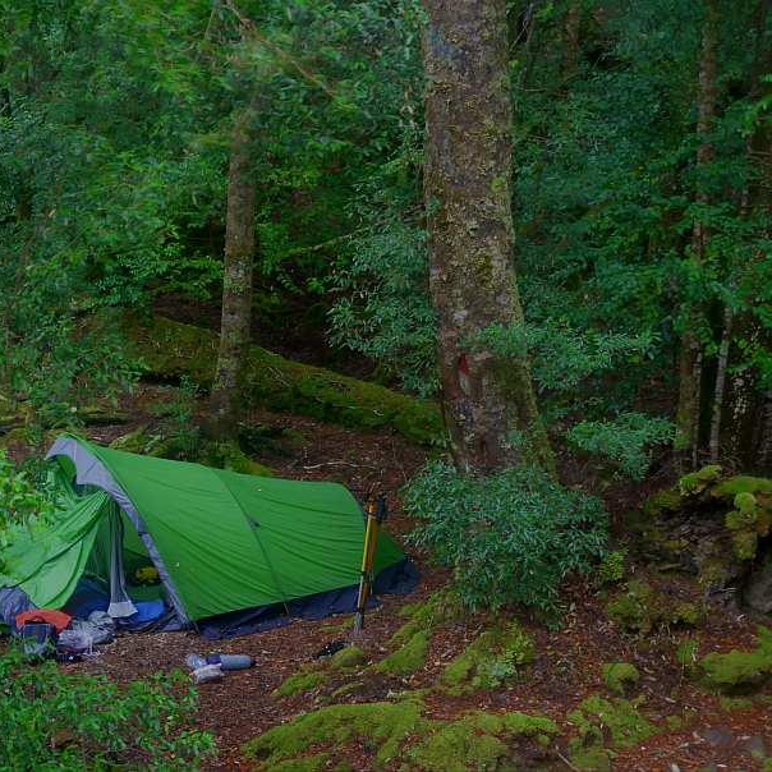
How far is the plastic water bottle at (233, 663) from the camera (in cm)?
723.0
